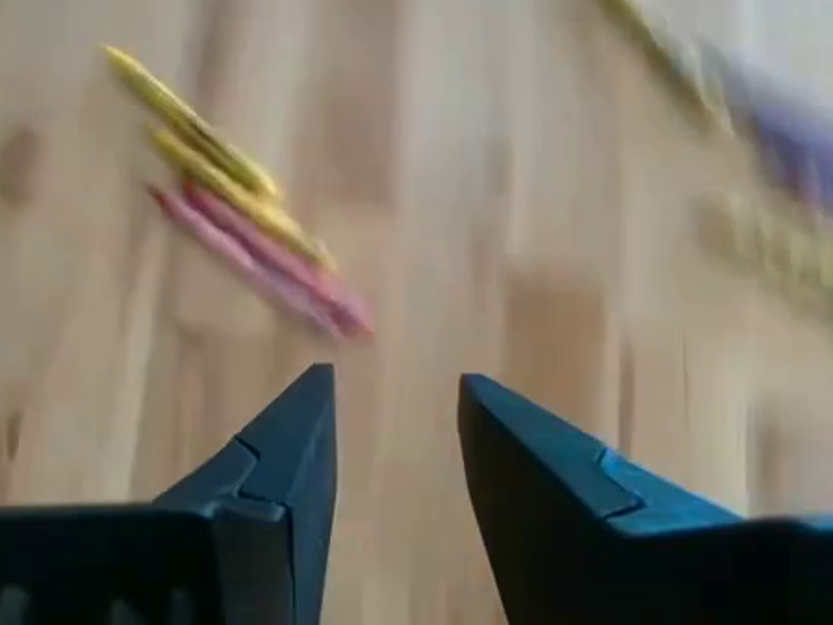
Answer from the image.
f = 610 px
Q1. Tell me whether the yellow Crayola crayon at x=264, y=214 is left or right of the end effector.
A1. Left

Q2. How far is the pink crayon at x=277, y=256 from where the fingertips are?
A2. Roughly 5.3 in

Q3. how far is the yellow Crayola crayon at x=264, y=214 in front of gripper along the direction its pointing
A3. Roughly 5.3 in

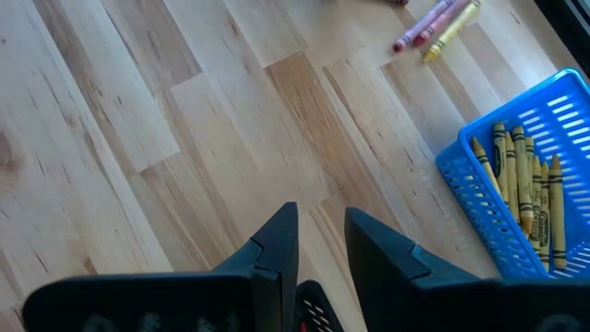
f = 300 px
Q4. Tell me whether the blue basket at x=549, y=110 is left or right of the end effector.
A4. Right

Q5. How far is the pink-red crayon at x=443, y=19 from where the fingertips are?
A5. Roughly 10.3 in

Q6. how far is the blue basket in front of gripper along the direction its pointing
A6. Roughly 5.6 in

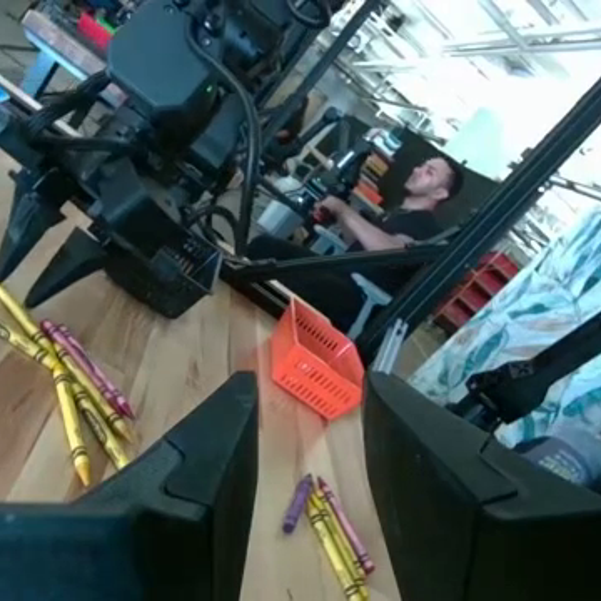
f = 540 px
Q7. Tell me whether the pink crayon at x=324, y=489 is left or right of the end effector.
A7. Right

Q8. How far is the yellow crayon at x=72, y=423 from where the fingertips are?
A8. Roughly 10.8 in

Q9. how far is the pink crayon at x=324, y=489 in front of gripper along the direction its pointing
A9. Roughly 11.9 in

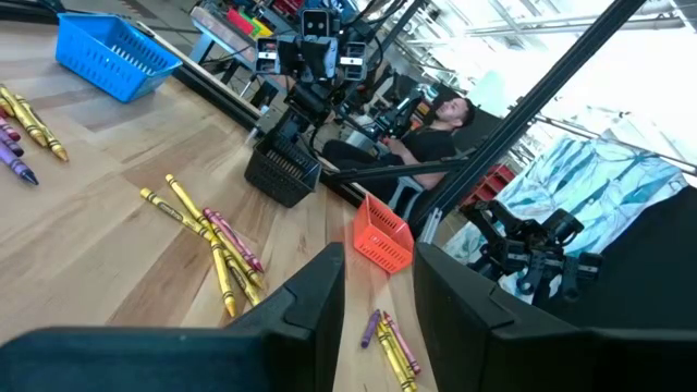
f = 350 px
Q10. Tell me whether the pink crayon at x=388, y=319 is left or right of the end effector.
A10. Right

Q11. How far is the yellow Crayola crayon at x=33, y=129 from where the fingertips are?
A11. Roughly 14.8 in

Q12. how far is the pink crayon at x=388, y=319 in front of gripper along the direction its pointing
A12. Roughly 11.9 in

